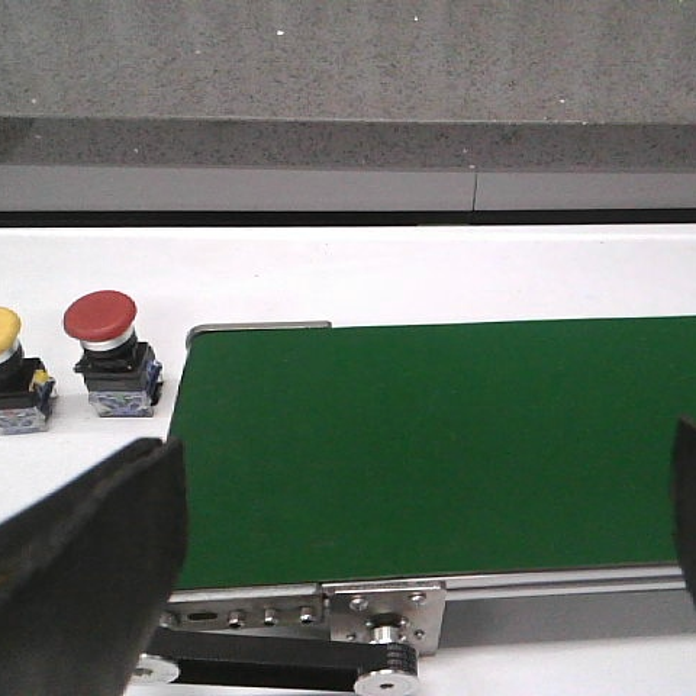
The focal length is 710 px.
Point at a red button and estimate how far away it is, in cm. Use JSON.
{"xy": [102, 315], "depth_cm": 40.2}
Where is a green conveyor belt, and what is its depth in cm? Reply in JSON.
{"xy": [466, 448], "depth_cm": 34.6}
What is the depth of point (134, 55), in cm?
58.1
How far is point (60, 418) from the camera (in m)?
0.444
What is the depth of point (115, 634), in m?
0.080
